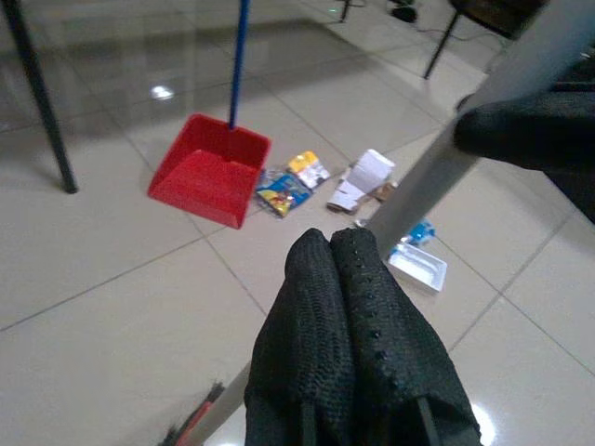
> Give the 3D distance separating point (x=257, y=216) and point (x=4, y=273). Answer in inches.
22.0 inches
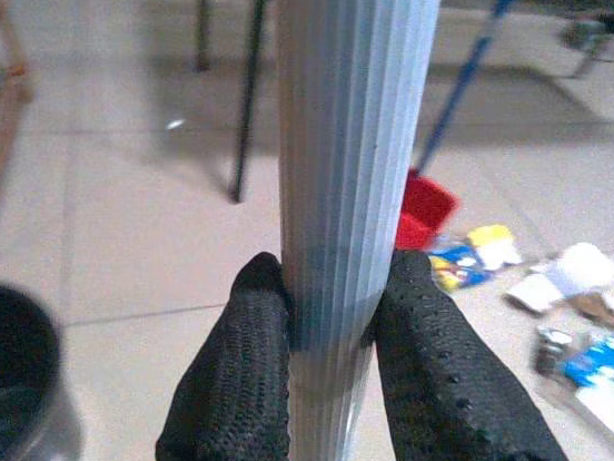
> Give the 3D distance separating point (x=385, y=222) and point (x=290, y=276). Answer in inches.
0.8 inches
